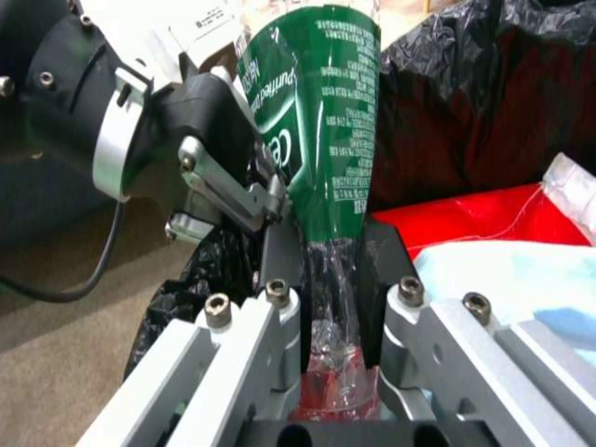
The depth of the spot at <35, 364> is 67.2 cm.
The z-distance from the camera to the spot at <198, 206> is 15.6 cm.
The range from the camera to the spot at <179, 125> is 12.7 cm.
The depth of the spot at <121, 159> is 13.1 cm.
